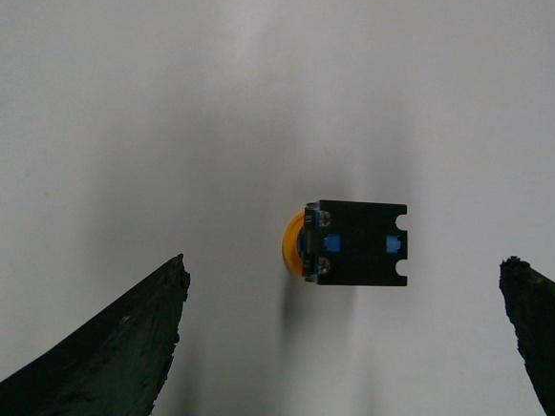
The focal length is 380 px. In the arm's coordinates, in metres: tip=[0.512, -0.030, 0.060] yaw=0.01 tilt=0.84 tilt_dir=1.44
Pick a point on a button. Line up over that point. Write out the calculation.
Button: at (358, 242)
Spot straight below the gripper: (317, 281)
Offset right in the image ≈ 0.014 m
Offset up in the image ≈ 0.013 m
Image right, in the arm's axes = (cos(yaw), sin(yaw)) = (cos(0.01), sin(0.01)) = (1.000, 0.010)
Image up, in the arm's axes = (-sin(yaw), cos(yaw)) = (-0.010, 1.000)
Move = offset right × image right + offset up × image up = 0.014 × (1.000, 0.010) + 0.013 × (-0.010, 1.000) = (0.014, 0.013) m
Target = tip + move = (0.512, -0.030) + (0.014, 0.013) = (0.526, -0.017) m
Length of the move = √(0.014² + 0.013²) = 0.019 m
Already lined up (within 0.02 m)? 0.019 < 0.02, so yes
